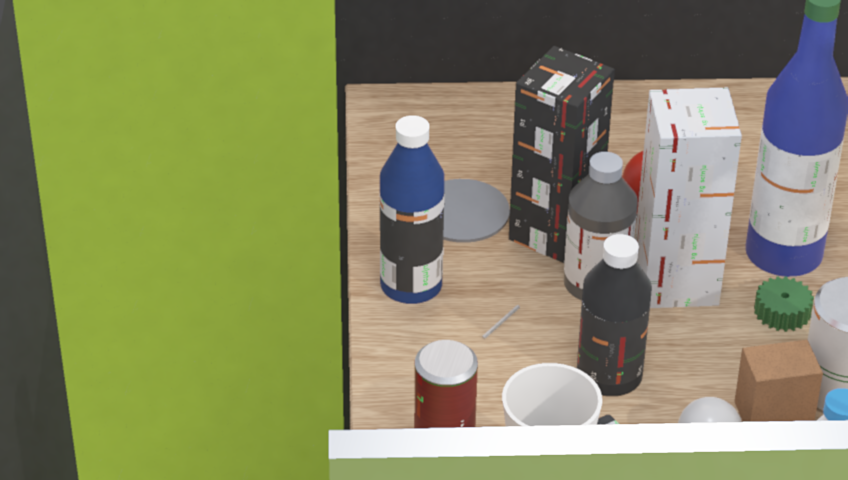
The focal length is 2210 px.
Q: I'd like to know which is nearer the camera: pixel column 752, row 126 or pixel column 714, row 170. Answer in a sentence.
A: Comparing pixel column 752, row 126 with pixel column 714, row 170, the nearer to the camera is pixel column 714, row 170.
Q: I'd like to know which is nearer the camera: pixel column 751, row 160 or the box located at column 778, row 383. Answer in a sentence.
A: Comparing pixel column 751, row 160 with the box located at column 778, row 383, the nearer to the camera is the box located at column 778, row 383.
Q: Depth to the bottle located at column 411, row 217, please. Answer in a sentence.
A: The distance between the lens and the bottle located at column 411, row 217 is 203 centimetres.
